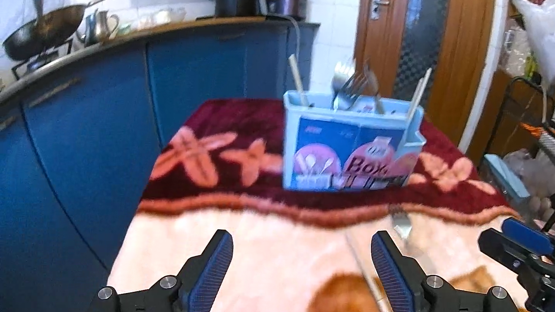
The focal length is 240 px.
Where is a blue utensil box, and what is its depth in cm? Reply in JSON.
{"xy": [355, 149], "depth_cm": 26.6}
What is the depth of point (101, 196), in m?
0.487
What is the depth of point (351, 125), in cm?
24.5
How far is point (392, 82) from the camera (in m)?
1.437
